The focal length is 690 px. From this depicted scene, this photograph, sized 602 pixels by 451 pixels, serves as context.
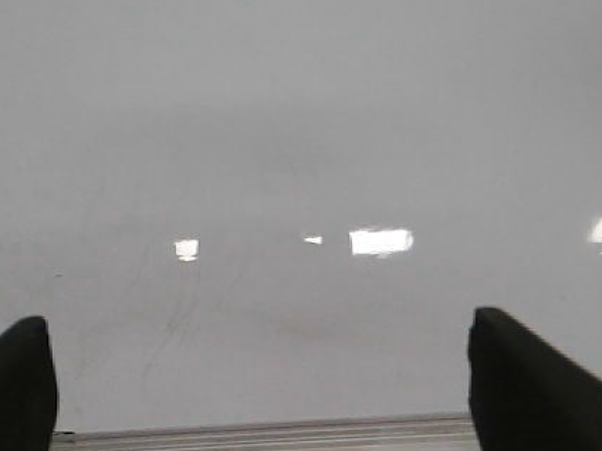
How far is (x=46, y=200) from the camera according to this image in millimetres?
299

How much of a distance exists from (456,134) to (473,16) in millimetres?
51

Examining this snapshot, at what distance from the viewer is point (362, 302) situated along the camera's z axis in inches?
12.08

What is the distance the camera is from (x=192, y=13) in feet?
0.965

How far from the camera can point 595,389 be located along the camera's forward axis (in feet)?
0.289

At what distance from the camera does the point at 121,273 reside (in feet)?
0.992

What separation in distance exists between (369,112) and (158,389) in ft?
0.497

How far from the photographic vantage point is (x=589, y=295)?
310 mm

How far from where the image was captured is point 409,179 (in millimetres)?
303

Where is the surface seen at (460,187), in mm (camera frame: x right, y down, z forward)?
(69, -16, 305)

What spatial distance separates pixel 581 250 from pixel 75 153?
222mm

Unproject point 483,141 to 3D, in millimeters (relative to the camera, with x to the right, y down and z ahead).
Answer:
(78, -37, 303)

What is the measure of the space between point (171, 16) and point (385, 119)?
4.07 inches

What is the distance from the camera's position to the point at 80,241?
0.301 m

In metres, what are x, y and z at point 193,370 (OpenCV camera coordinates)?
(-0.047, 0.063, 0.306)

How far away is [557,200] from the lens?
30.6 centimetres

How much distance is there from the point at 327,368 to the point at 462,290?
67mm

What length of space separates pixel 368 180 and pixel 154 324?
11.2 centimetres
